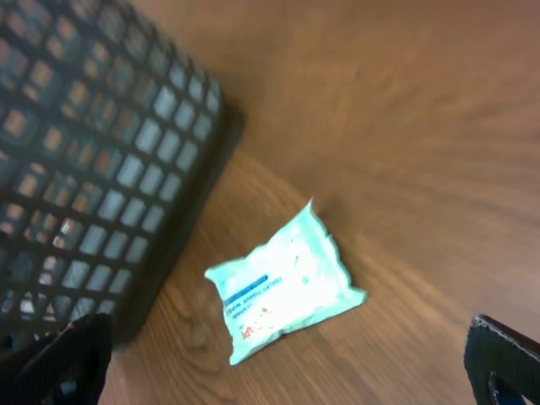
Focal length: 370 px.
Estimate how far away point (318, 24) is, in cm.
39.6
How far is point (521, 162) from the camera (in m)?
0.213
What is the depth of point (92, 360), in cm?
8.6
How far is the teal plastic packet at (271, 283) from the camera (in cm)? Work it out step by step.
Real size ~ 6.7 cm
Edge pixels: (252, 251), (298, 328)
Size in pixels = sqrt((298 - 252)**2 + (328 - 251)**2) = 90 px
Distance = focal length * real size / size in pixels = 370 * 6.7 / 90 = 27.5 cm
